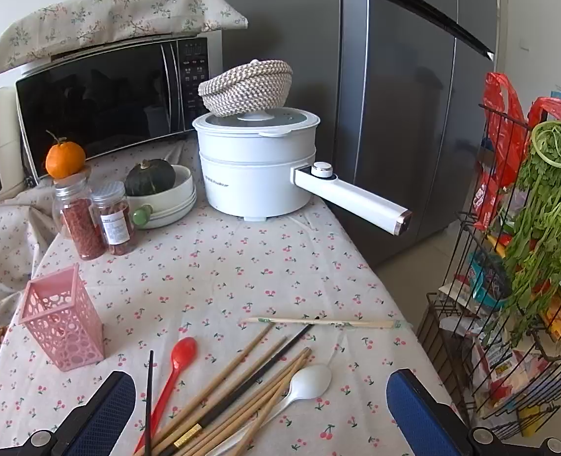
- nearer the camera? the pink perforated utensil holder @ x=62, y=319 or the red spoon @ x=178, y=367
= pink perforated utensil holder
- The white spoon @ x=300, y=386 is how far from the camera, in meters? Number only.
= 0.274
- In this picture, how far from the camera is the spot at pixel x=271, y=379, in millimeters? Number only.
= 292
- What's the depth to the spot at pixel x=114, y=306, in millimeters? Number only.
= 375
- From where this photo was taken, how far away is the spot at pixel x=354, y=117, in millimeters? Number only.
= 598
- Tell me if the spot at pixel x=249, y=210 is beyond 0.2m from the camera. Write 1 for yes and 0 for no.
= 1
